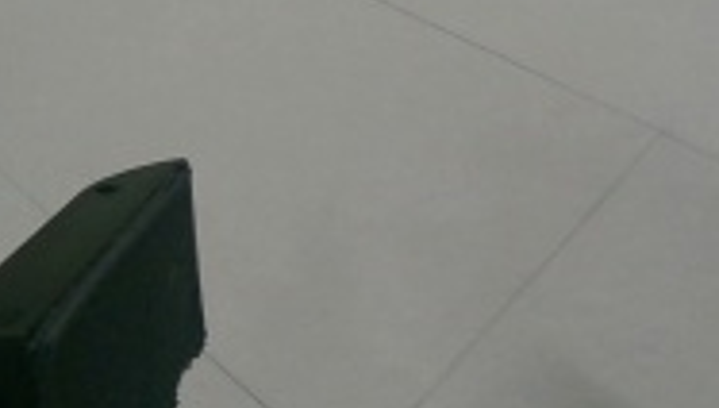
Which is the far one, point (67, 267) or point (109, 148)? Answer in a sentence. Looking at point (67, 267) and point (109, 148), the one further back is point (109, 148).
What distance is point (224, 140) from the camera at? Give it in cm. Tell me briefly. The scene depth at point (224, 140) is 18.5 cm.
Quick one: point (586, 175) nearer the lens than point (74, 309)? no
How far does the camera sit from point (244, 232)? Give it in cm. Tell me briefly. Point (244, 232) sits 16.7 cm from the camera.
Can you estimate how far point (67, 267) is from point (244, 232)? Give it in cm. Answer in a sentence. Taking depth into account, point (244, 232) and point (67, 267) are 9.0 cm apart.
